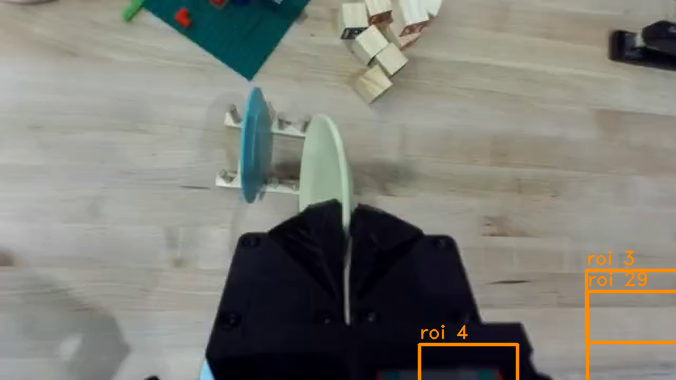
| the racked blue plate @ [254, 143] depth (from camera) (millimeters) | 339 |
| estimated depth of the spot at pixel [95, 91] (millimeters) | 424 |
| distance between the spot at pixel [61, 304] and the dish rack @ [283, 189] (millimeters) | 259 |
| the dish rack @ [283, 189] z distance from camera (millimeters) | 438 |
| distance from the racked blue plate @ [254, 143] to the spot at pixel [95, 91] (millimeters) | 221 |
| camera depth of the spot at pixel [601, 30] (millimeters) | 549 |
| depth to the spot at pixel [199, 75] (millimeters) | 445 |
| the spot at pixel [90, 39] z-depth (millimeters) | 427 |
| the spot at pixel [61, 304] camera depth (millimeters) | 403 |
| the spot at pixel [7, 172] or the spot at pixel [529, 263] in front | spot at pixel [7, 172] |
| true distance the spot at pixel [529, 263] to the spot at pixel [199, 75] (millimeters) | 473 |
